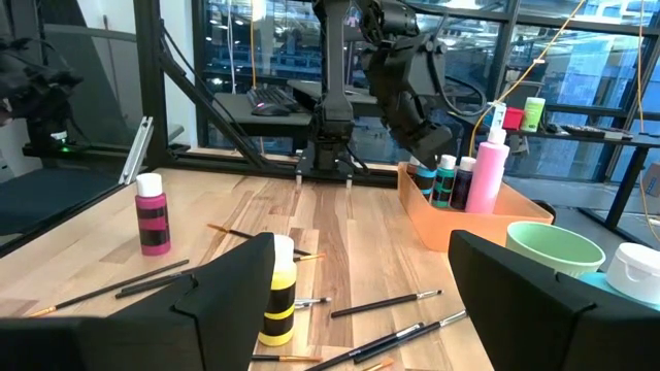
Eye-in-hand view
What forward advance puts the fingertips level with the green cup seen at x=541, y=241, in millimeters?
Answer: The green cup seen at x=541, y=241: 213 mm.
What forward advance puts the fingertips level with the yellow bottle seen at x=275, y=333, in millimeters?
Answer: The yellow bottle seen at x=275, y=333: 136 mm.
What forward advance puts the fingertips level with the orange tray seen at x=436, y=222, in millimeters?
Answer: The orange tray seen at x=436, y=222: 330 mm.
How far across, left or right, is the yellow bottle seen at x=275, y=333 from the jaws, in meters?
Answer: 0.065 m to the left, more or less.
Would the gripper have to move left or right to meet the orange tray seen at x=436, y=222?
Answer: For the orange tray seen at x=436, y=222, it's right.
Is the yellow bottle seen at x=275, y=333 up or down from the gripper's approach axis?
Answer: Go down.
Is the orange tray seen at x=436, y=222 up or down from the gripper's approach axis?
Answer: You'd move down.
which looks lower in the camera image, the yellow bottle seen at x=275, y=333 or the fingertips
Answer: The yellow bottle seen at x=275, y=333 is lower in the camera image.
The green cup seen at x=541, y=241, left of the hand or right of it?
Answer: Right, I think.
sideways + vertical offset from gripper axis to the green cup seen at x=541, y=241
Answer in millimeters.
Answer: Move the gripper 207 mm to the right and 124 mm down.
